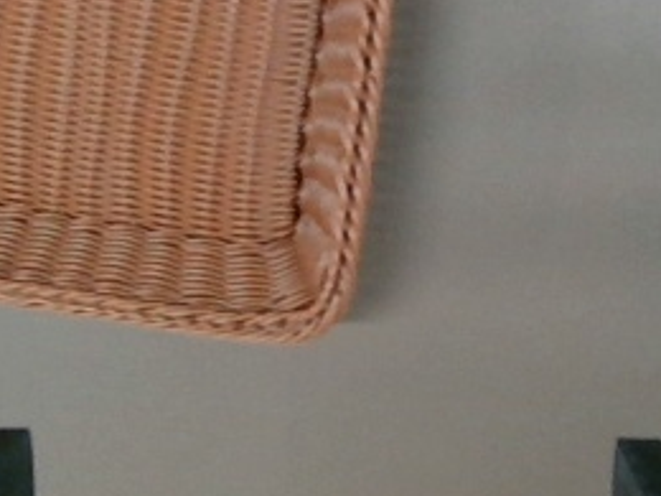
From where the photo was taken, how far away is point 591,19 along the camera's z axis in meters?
0.53

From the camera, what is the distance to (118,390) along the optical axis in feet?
1.95

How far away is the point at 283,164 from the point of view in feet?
1.81

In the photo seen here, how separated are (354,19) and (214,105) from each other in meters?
0.10

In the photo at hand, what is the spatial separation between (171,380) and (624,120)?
0.30m

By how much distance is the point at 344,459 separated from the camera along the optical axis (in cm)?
59.5

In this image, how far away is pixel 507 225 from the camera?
55.6cm

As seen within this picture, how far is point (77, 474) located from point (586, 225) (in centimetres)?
33.0

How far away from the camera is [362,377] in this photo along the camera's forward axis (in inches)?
22.94

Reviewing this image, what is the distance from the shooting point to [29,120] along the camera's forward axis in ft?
1.83

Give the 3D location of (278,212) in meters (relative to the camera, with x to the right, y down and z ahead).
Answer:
(-0.029, -0.021, 0.558)

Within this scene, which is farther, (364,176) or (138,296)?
(138,296)

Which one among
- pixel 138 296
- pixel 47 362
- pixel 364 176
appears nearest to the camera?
pixel 364 176

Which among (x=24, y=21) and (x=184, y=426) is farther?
(x=184, y=426)

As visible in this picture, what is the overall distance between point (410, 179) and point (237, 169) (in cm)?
9.7

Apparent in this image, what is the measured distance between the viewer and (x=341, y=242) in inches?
19.74

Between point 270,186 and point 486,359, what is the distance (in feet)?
0.52

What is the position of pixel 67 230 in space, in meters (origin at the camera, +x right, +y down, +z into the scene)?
(-0.145, -0.011, 0.559)

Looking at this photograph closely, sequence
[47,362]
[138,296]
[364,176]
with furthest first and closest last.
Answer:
[47,362]
[138,296]
[364,176]

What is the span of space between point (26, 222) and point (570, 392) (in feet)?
1.06

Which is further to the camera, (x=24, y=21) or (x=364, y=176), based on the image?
(x=24, y=21)

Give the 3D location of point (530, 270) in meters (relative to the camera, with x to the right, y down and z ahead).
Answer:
(0.114, 0.012, 0.562)

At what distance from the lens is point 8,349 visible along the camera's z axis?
1.944ft
